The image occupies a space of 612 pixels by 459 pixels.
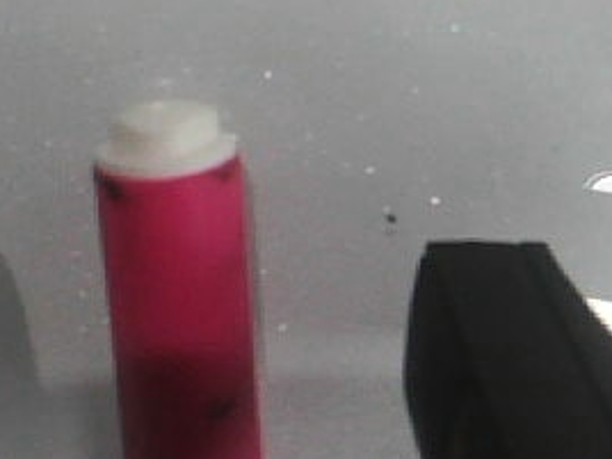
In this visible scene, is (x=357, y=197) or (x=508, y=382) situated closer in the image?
(x=508, y=382)

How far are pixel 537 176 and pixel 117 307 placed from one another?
0.164 ft

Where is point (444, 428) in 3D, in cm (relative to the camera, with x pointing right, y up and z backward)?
(1.2, -1.7, -10.2)

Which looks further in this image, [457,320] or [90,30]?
[90,30]

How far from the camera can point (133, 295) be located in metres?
0.119

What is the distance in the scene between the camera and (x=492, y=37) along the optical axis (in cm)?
12.7

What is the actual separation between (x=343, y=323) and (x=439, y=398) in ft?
0.108

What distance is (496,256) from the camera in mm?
113

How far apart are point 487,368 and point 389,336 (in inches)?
1.62

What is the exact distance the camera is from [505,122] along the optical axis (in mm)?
130

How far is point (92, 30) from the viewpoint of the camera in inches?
4.87

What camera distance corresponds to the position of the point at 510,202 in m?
0.133

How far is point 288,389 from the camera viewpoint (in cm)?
13.8

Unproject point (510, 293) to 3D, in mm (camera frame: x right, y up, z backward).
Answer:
(18, -6, -107)

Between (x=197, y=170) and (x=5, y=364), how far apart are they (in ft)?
0.122

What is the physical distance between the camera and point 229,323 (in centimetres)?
12.2

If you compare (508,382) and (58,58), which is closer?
(508,382)

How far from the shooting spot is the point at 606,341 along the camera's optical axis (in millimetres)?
99

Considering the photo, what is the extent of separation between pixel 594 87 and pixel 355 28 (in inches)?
1.09

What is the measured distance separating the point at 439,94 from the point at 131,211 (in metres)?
0.038

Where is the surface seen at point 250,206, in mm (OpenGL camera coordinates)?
(-6, 3, -131)
